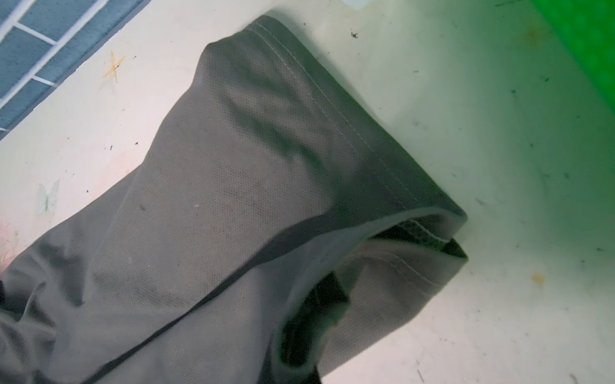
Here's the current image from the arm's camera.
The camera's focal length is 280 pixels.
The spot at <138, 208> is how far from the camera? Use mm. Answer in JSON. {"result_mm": 193}
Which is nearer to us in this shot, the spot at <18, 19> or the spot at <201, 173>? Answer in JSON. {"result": "spot at <201, 173>"}
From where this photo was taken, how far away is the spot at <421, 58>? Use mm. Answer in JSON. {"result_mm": 153}
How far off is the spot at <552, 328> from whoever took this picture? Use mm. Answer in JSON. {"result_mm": 124}
